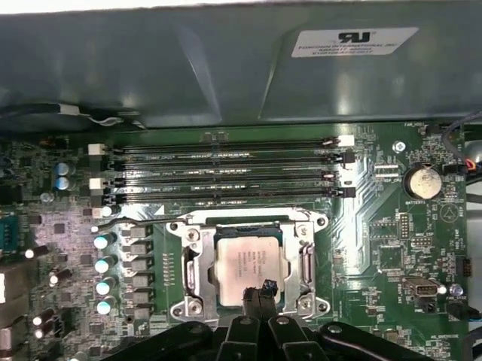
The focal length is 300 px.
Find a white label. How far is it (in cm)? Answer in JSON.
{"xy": [345, 41], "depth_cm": 8.1}
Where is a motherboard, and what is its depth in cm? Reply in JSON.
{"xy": [136, 233], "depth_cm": 18.7}
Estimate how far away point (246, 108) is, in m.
0.16
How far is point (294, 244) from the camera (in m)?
0.19
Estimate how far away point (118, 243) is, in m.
0.19
